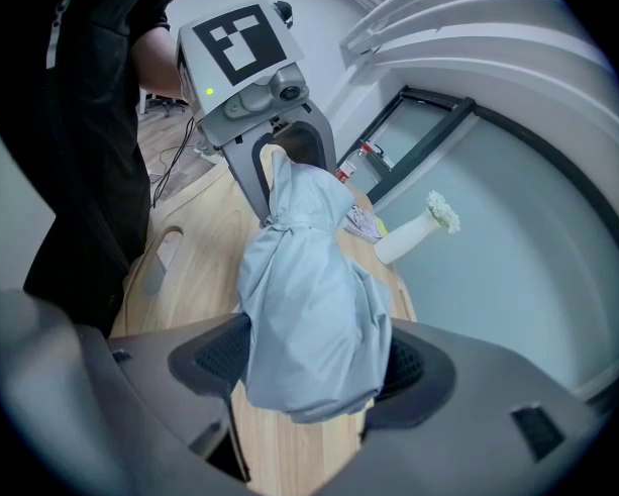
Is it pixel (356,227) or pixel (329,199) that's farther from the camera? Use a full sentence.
Of pixel (356,227) and pixel (329,199), the more remote from the camera is pixel (356,227).
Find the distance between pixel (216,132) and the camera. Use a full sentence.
Pixel (216,132) is at a depth of 0.094m.
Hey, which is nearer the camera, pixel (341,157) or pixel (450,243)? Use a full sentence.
Of the two, pixel (341,157) and pixel (450,243), the one nearest the camera is pixel (450,243).
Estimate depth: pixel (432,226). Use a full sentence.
The camera sees pixel (432,226) at a depth of 0.393m.
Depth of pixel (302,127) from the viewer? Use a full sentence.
The distance between the lens and pixel (302,127) is 0.130m.
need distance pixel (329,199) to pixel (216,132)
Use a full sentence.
The distance separating pixel (329,199) and pixel (216,132) is roughly 0.118m.
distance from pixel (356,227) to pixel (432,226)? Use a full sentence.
A string stretched from pixel (356,227) to pixel (432,226) would measure 0.250m.
